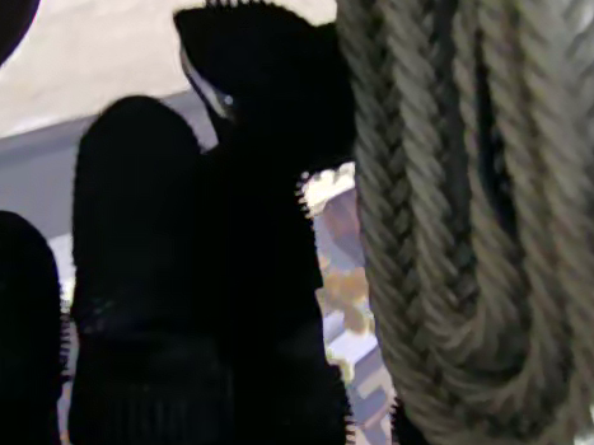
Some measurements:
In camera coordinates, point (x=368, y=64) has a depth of 0.102 m.
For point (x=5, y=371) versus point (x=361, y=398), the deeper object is point (x=361, y=398).
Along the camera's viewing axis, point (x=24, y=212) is 0.478 m out.
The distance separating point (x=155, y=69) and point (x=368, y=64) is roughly 0.467 m.
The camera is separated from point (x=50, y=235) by 0.478 m.
